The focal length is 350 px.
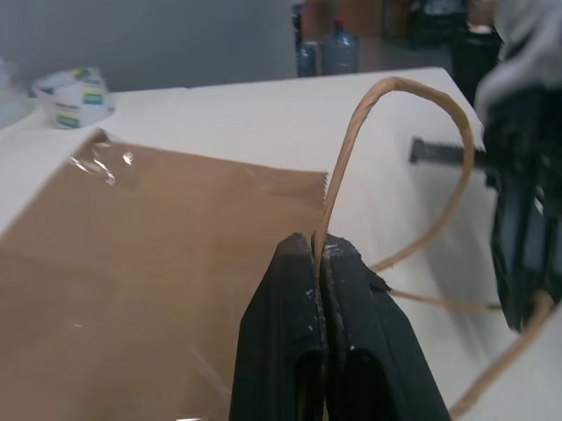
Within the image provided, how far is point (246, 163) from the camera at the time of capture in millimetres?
332

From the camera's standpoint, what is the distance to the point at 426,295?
20.3cm

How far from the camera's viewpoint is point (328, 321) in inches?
2.57

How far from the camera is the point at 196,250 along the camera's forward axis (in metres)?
0.259

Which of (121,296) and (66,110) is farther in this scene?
(66,110)

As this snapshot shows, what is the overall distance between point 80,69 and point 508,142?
53.9 centimetres

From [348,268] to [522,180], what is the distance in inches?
4.49

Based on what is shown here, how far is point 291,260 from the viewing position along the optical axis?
0.077m

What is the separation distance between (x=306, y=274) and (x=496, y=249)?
11.6 cm

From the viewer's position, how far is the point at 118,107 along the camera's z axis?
0.503m

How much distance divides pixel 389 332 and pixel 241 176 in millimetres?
267

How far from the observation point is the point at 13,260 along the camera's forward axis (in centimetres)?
28.1

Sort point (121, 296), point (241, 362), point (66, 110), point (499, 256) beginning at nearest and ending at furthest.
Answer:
point (241, 362), point (499, 256), point (121, 296), point (66, 110)

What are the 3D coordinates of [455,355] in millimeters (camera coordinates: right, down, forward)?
(88, 73, 173)

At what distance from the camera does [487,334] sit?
0.179 meters

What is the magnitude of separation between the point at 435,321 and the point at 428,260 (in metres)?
0.043

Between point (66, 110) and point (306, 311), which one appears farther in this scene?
point (66, 110)

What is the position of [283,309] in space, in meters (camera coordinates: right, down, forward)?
(0.000, 0.018, 0.064)

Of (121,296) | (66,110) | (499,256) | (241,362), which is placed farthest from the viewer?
(66,110)

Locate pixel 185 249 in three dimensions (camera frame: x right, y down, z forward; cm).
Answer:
(-7.2, 2.8, 26.1)

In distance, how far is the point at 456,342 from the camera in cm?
17.9

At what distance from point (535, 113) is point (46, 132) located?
0.544 m
